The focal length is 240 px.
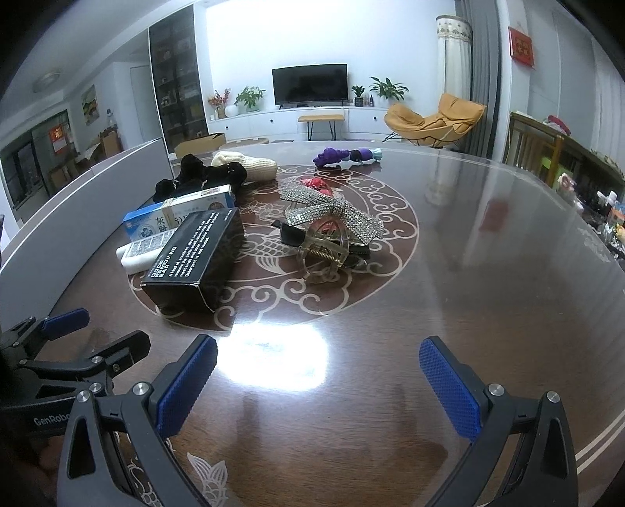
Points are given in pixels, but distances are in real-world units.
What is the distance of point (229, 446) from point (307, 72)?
3.09 meters

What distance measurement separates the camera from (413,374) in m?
0.13

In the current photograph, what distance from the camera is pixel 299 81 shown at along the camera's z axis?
218.6 centimetres

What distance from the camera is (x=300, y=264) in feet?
0.69

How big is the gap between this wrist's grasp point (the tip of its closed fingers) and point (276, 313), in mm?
53

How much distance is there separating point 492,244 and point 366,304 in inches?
6.99

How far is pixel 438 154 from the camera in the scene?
47.0 cm

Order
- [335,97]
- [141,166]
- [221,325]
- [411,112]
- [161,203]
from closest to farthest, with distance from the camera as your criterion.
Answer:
[221,325], [161,203], [141,166], [411,112], [335,97]

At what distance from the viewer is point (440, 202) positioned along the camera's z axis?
0.945ft

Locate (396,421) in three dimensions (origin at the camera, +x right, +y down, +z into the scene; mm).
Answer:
(46, 88, 110)

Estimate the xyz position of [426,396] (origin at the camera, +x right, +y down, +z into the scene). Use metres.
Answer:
(0.067, 0.078, 0.119)

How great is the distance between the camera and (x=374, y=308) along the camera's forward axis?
17.1 cm

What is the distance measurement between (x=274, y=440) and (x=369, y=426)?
0.175ft

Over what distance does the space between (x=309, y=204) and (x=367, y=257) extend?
0.07 m

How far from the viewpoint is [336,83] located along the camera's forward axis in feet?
7.09

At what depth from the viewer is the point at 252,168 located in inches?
12.58

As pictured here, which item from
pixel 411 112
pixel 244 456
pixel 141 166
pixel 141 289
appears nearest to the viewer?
pixel 244 456

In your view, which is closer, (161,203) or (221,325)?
(221,325)

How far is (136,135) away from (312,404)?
4.60m

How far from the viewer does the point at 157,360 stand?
0.14 m

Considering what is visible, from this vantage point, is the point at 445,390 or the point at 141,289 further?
the point at 141,289

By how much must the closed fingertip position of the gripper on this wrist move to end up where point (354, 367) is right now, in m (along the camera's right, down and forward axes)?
(0.023, 0.026, 0.010)

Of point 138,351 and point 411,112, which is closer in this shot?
point 138,351

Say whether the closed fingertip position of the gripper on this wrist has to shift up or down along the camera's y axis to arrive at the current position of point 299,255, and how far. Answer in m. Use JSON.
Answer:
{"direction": "up", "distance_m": 0.045}

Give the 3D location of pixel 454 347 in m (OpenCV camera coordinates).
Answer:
(0.096, 0.056, 0.140)

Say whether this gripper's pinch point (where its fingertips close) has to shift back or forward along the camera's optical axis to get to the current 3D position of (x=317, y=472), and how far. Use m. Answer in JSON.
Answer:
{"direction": "back", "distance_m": 0.037}

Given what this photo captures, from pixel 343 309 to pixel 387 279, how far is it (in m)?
0.05
